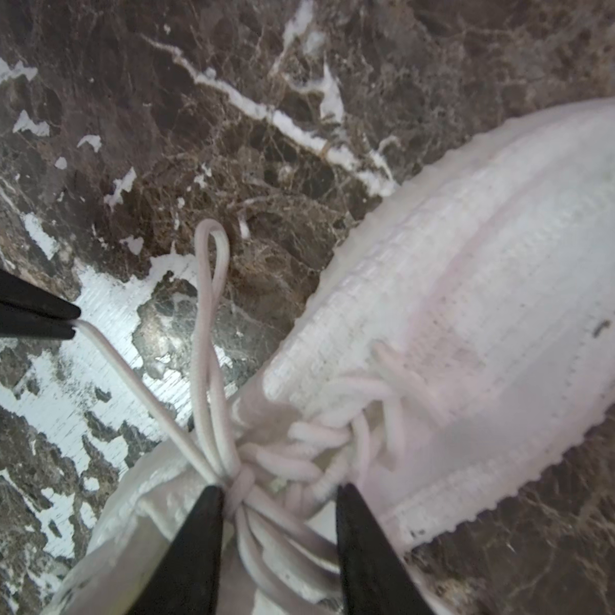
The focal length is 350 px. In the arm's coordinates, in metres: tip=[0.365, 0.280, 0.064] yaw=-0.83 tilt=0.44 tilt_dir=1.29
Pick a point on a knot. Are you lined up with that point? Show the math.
Knot: at (243, 479)
Where the gripper would land: (277, 506)
Error right in the image: about -0.009 m
Error up in the image: about 0.008 m
Image right, in the arm's axes = (cos(yaw), sin(yaw)) = (cos(-0.83), sin(-0.83)) = (0.675, -0.738)
Image up, in the arm's axes = (-sin(yaw), cos(yaw)) = (0.738, 0.675)
Move = error right * image right + error up * image up = -0.009 * (0.675, -0.738) + 0.008 * (0.738, 0.675) = (0.000, 0.012) m
Goal = tip + move = (0.365, 0.280) + (0.000, 0.012) = (0.365, 0.292) m
Length of the move = sqrt(0.000^2 + 0.012^2) = 0.012 m
Lined up (within 0.02 m)? 0.012 < 0.02, so yes
